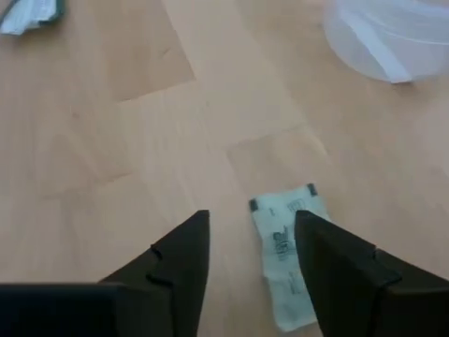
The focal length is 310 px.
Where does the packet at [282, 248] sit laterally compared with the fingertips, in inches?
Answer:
right: 0.6
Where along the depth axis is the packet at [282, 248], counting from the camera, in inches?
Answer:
5.0
